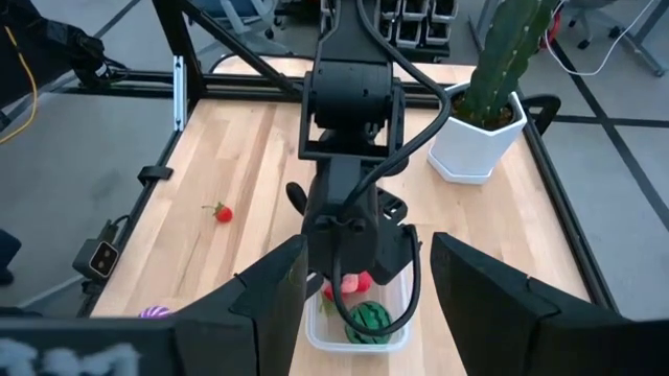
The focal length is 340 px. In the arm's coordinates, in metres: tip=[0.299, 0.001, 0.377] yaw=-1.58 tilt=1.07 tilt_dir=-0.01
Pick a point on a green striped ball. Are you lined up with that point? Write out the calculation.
Green striped ball: at (370, 313)
Spot straight below the gripper: below the image
Offset right in the image ≈ 0.030 m
Offset up in the image ≈ 0.099 m
Image right, in the arm's axes = (cos(yaw), sin(yaw)) = (cos(-1.58), sin(-1.58)) = (-0.009, -1.000)
Image up, in the arm's axes = (-sin(yaw), cos(yaw)) = (1.000, -0.009)
Move = offset right × image right + offset up × image up = 0.030 × (-0.009, -1.000) + 0.099 × (1.000, -0.009) = (0.099, -0.031) m
New position = tip + move = (0.299, 0.001) + (0.099, -0.031) = (0.398, -0.030) m
Length of the move = √(0.099² + (-0.031)²) = 0.104 m
Lined up (within 0.02 m)? 0.104 ≥ 0.02, so no
